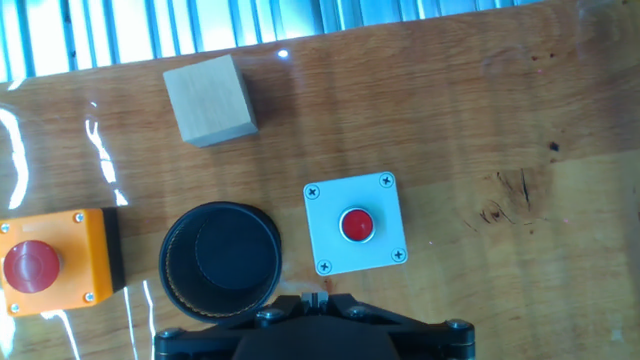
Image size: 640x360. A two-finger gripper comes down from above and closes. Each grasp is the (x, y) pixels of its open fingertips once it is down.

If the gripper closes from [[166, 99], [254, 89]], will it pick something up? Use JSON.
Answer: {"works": true}

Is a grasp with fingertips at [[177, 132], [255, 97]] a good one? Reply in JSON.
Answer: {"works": true}

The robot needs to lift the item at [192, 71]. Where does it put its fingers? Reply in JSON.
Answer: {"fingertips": [[169, 117], [257, 92]]}

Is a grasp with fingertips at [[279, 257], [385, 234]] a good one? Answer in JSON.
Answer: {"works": false, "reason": "blocked"}

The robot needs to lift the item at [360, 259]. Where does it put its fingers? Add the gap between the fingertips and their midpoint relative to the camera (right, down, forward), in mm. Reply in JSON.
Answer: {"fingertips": [[299, 231], [406, 213]], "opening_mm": 90, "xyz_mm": [25, 38, 372]}

